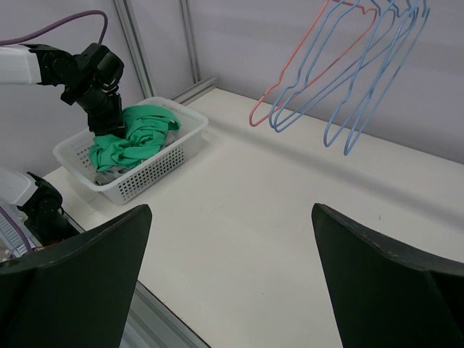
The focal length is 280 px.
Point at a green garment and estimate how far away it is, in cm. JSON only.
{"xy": [148, 122], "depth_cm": 67.6}
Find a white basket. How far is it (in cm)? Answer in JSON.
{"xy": [71, 151], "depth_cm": 75.9}
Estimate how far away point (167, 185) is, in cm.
74.4
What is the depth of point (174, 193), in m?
0.720
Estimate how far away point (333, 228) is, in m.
0.122
